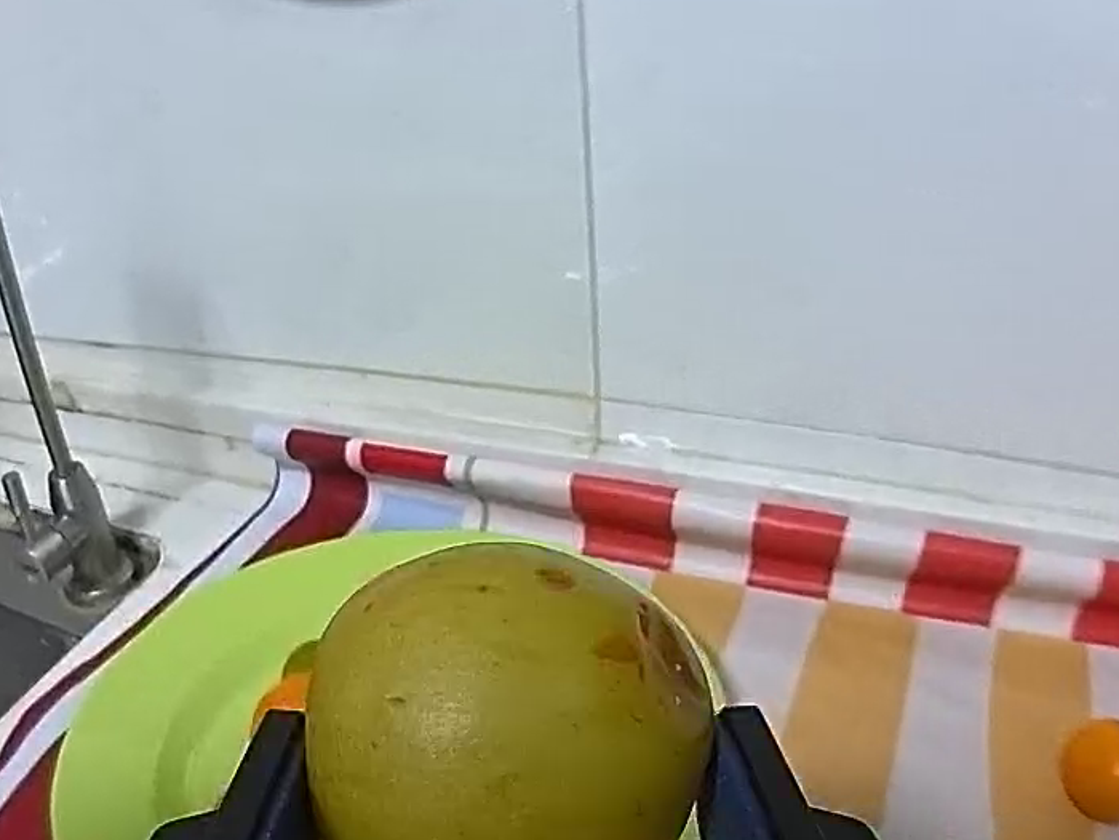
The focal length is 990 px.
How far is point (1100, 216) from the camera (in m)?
0.281
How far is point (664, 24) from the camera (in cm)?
31.0
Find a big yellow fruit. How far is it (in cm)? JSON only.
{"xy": [509, 719], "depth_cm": 10.0}
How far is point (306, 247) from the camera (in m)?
0.417
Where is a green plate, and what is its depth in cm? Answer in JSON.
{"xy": [154, 748], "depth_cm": 31.1}
